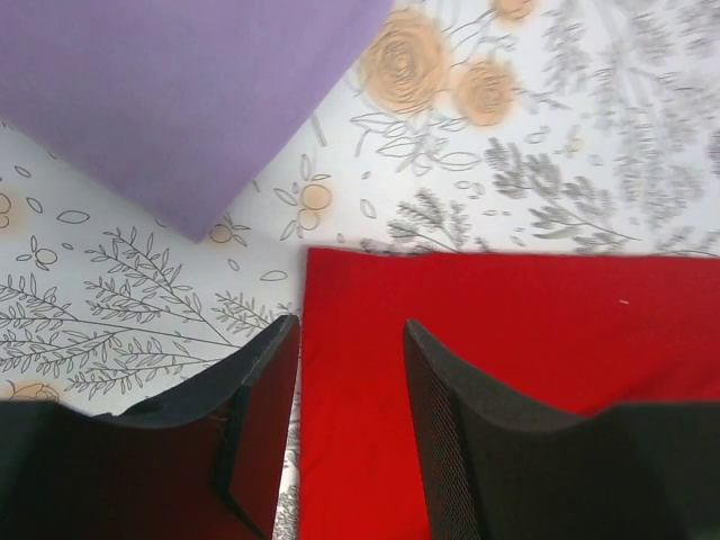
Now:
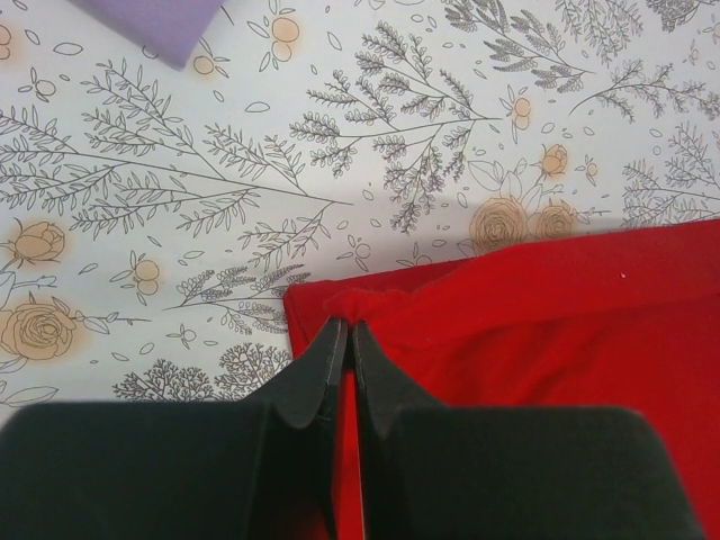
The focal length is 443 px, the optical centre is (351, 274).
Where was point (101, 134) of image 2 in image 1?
[104, 302]
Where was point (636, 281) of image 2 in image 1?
hidden
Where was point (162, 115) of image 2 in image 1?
[171, 283]
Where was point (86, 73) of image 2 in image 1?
[91, 242]
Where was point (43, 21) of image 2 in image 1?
[47, 189]
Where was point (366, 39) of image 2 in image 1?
[402, 207]
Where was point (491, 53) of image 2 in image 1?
[534, 220]
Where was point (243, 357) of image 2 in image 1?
hidden
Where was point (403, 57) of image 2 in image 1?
[439, 226]
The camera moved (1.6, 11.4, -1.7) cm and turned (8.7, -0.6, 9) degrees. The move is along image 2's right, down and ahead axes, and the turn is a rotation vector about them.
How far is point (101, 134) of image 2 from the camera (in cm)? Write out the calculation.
In image 1: (104, 302)
Lens distortion: small
Without the rotation = (104, 302) rotated by (-8.7, 0.6, -9) degrees = (116, 409)
Parallax in y = 409 - 134 = 275 px
Pixels from centre = 409 - 274 = 135 px
Depth = (focal length × move down - pixels from centre × move ahead) / parallax = (443 × 11.4 - 135 × (-1.7)) / 275 = (5050.2 - (-229.5)) / 275 = 5279.7 / 275 = 19.2 cm
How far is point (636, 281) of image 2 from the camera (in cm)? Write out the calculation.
In image 1: hidden, so can't triangulate
Depth ≈ 27.7 cm
